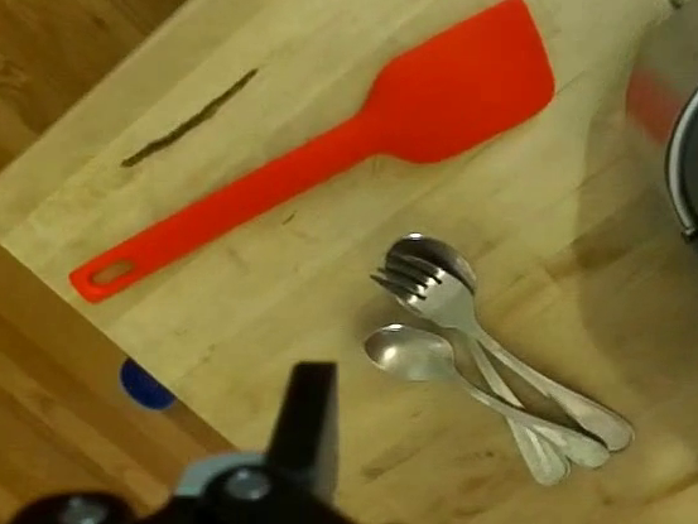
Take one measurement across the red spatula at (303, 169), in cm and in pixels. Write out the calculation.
Real size ≈ 25.8 cm
Edges: (76, 288), (541, 46)
Apparent size = √((541 - 76)² + (288 - 46)²) = 524 px
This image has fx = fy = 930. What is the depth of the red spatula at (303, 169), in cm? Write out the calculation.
Depth = focal length × real size / apparent size = 930 × 25.8 / 524 = 45.8 cm
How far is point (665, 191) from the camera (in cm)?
33.8
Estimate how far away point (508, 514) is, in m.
0.561
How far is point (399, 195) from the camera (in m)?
0.458
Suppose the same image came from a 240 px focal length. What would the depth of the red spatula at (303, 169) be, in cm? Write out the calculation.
Depth = focal length × real size / apparent size = 240 × 25.8 / 524 = 11.8 cm
